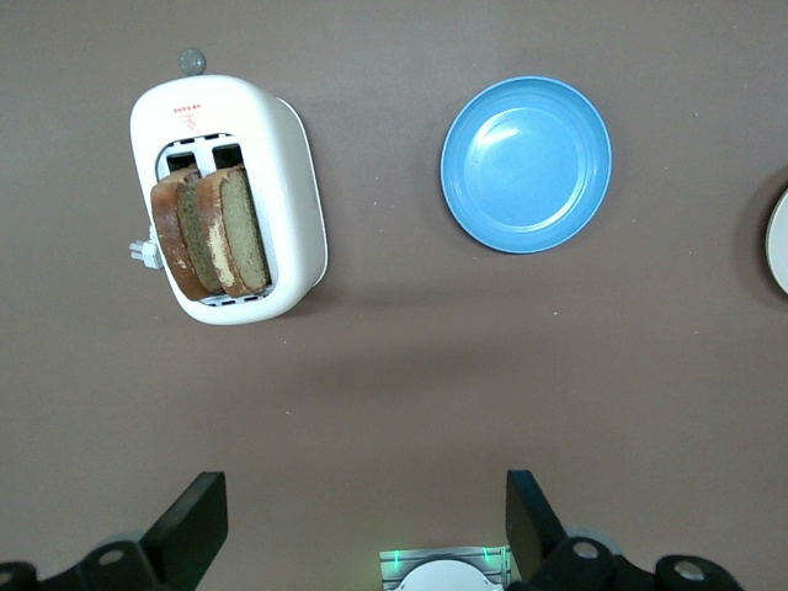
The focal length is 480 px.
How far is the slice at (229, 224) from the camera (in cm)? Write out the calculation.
True span ≈ 10.1 cm
Edges: (217, 171), (246, 294)
Span in pixels = sqrt((246 - 217)^2 + (294 - 171)^2) = 126 px
Depth = focal length * true span / span in pixels = 480 * 10.1 / 126 = 38.5 cm
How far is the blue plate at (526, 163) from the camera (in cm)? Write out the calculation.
True span ≈ 19.6 cm
Edges: (463, 227), (589, 102)
Span in pixels = sqrt((589 - 463)^2 + (227 - 102)^2) = 177 px
Depth = focal length * true span / span in pixels = 480 * 19.6 / 177 = 53.2 cm
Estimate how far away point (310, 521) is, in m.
0.691
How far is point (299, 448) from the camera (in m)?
0.662
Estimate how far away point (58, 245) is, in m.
0.592
